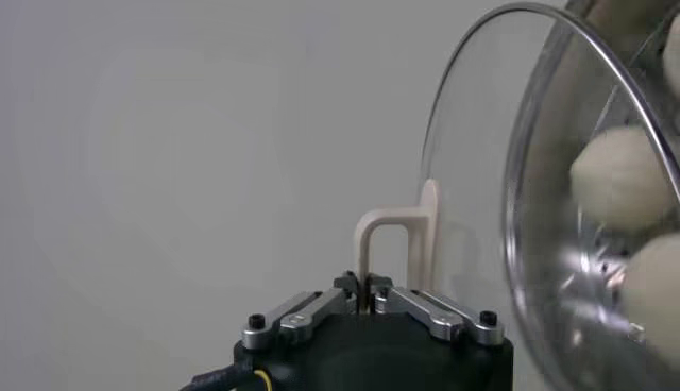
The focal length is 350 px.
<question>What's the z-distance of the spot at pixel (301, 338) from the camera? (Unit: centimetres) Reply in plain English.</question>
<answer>Along the camera's viewing axis, the spot at pixel (301, 338) is 15.3 cm out.</answer>
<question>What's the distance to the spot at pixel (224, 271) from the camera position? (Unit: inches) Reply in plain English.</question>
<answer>The camera is separated from the spot at pixel (224, 271) by 21.3 in.</answer>
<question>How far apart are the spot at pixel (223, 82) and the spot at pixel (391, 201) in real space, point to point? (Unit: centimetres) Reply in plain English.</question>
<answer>The distance separating the spot at pixel (223, 82) and the spot at pixel (391, 201) is roughly 30.9 cm.</answer>
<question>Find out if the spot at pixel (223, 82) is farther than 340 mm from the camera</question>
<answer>yes</answer>
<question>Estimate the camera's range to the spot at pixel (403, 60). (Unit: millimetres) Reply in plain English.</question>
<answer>The distance from the camera to the spot at pixel (403, 60) is 514 mm.</answer>
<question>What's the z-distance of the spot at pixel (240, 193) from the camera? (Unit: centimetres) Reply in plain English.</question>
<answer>The distance between the lens and the spot at pixel (240, 193) is 53.3 cm.</answer>
